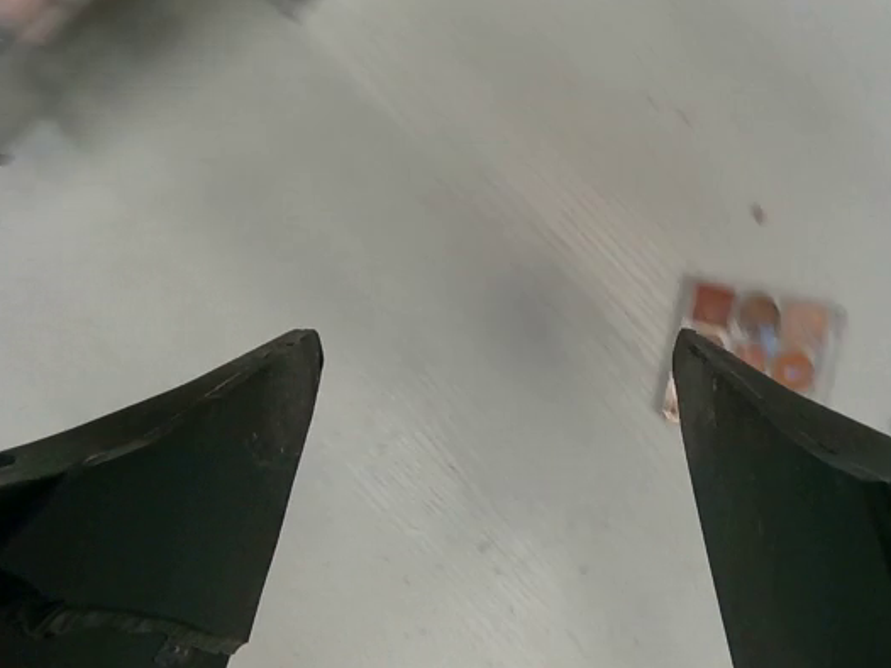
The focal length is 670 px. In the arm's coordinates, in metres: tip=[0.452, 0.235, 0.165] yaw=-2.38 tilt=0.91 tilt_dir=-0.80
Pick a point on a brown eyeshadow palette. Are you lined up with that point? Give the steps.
Brown eyeshadow palette: pixel (781, 331)
Where the gripper would land if it went straight down: (514, 316)
Error right in the image ≈ 0.116 m
Error up in the image ≈ -0.006 m
Image right, in the arm's axes = (cos(yaw), sin(yaw)) = (cos(-2.38), sin(-2.38)) = (-0.724, -0.690)
Image up, in the arm's axes = (-sin(yaw), cos(yaw)) = (0.690, -0.724)
Move = error right × image right + error up × image up = 0.116 × (-0.724, -0.690) + (-0.006) × (0.690, -0.724) = (-0.088, -0.076) m
Target = tip + move = (0.452, 0.235) + (-0.088, -0.076) = (0.364, 0.159) m
Length of the move = √((-0.088)² + (-0.076)²) = 0.116 m
Lined up (within 0.02 m)? 0.116 ≥ 0.02, so no
